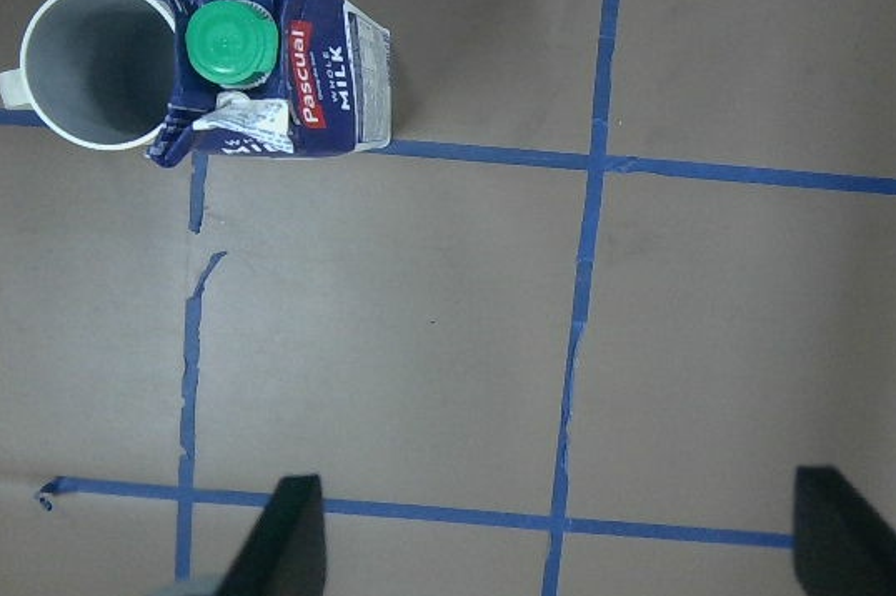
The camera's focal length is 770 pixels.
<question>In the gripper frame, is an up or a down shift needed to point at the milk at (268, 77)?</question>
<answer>up</answer>
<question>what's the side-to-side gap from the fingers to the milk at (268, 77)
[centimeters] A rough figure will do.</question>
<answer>left: 10 centimeters</answer>
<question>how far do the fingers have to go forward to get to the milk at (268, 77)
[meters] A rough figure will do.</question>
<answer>0.13 meters</answer>
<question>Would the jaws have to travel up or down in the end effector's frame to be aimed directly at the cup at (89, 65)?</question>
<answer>up</answer>
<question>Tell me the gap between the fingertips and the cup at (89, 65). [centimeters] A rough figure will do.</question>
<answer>38 centimeters</answer>
